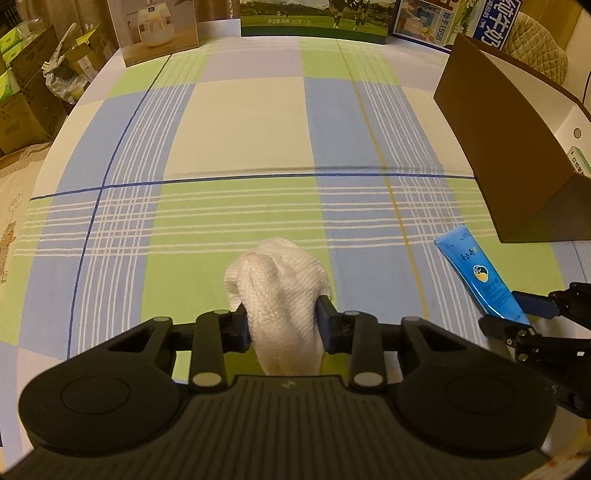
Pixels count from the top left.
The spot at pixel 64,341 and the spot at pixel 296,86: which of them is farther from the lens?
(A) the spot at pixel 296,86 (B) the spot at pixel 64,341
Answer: (A)
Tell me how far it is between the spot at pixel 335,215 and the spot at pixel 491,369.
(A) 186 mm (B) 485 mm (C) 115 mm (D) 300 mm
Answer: (A)
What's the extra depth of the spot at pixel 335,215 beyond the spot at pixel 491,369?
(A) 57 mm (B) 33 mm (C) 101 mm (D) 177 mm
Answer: (D)
